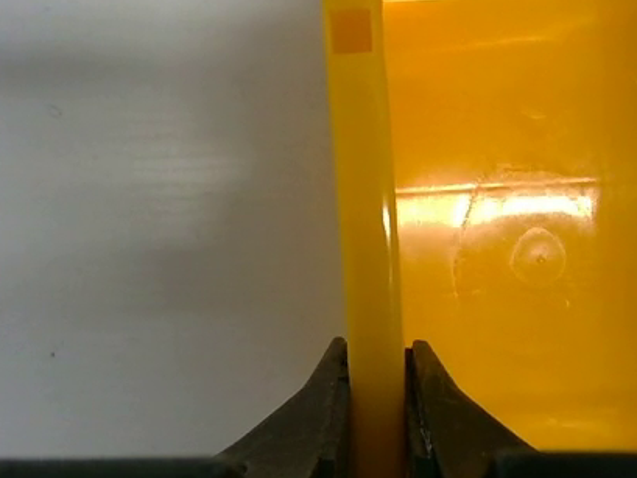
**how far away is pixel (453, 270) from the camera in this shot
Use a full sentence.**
Seen from the camera, pixel (453, 270) lies at a depth of 18.4 centimetres.

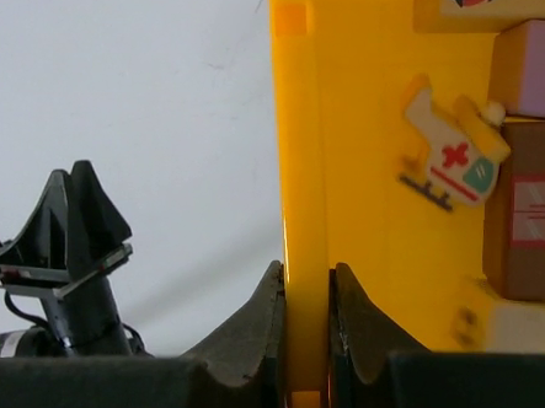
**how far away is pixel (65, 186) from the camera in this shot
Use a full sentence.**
Seen from the camera, pixel (65, 186) lies at a depth of 38.6 centimetres.

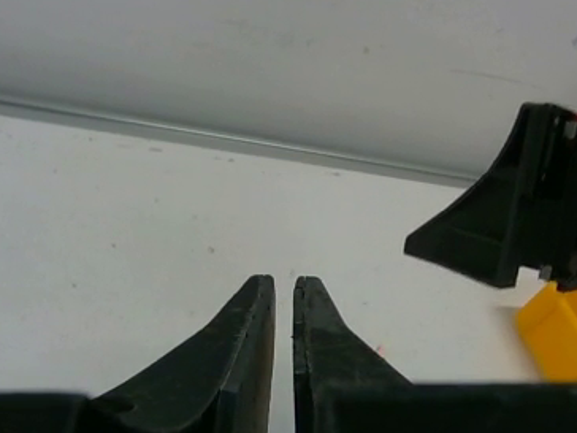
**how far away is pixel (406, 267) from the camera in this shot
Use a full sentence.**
Seen from the camera, pixel (406, 267) lies at a depth of 70.1 centimetres.

